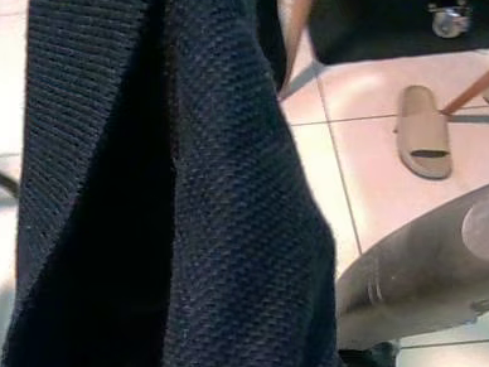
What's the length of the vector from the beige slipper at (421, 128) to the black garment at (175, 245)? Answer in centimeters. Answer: 114.9 cm
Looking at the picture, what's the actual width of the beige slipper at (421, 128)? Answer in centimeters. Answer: 9.9 cm
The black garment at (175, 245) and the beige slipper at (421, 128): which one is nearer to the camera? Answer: the black garment
